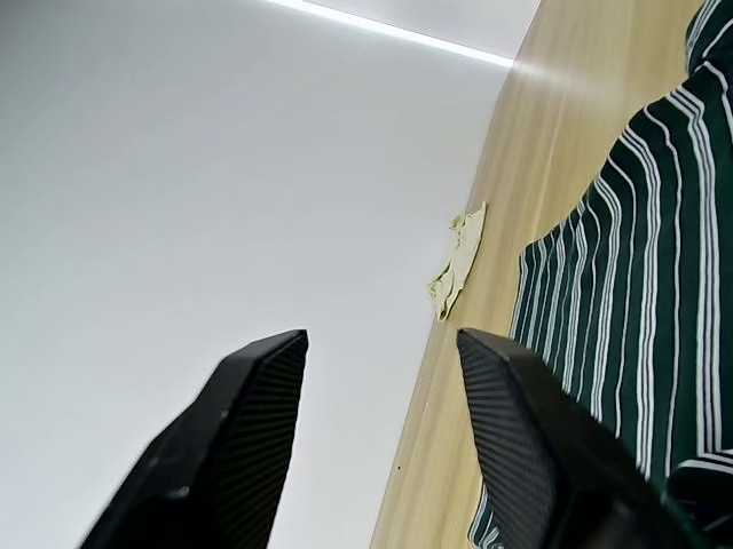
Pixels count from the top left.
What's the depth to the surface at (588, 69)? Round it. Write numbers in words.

thirty-six centimetres

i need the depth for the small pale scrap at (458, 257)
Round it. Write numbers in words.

sixty-seven centimetres

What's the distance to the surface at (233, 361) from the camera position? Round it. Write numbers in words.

seven centimetres

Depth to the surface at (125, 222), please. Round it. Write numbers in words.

seventy centimetres

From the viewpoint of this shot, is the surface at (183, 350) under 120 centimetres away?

yes

